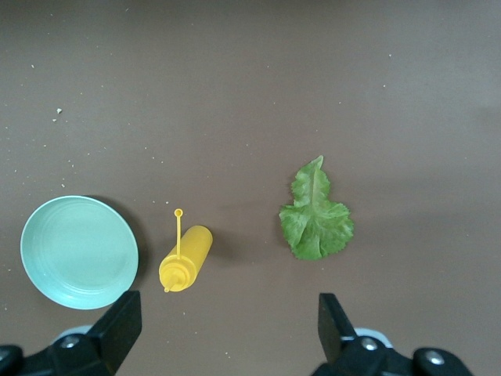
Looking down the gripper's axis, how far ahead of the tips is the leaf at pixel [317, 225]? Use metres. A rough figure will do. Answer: Approx. 0.33 metres.
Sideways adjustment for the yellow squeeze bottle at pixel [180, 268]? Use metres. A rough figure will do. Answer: 0.07 metres left, approximately.
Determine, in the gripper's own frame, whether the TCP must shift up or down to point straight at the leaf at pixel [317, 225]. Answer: Go down.
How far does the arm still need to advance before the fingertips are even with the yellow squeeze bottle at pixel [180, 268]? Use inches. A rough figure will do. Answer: About 8 inches along the axis.
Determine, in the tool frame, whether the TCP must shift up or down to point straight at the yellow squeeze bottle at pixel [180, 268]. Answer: Go down.
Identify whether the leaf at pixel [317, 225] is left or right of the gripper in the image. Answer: Right for the leaf at pixel [317, 225].
